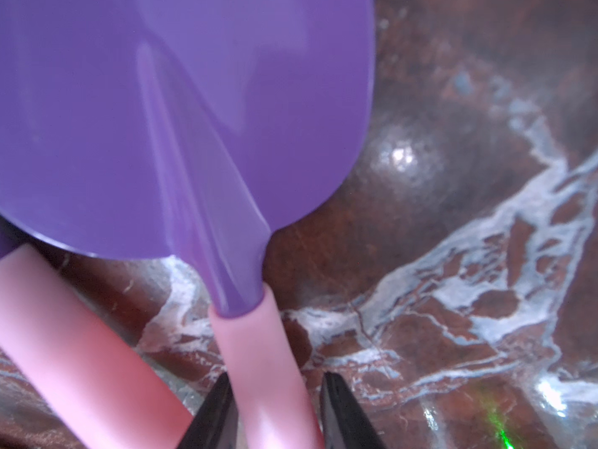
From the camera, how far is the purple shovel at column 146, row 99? roughly 50 mm
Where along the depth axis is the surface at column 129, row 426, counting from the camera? roughly 78 mm
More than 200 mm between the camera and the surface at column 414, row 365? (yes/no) no
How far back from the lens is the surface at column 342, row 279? roughly 81 mm
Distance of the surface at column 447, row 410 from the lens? roughly 125 mm
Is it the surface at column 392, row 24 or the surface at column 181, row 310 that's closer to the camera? the surface at column 392, row 24
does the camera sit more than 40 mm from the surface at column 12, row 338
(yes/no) yes
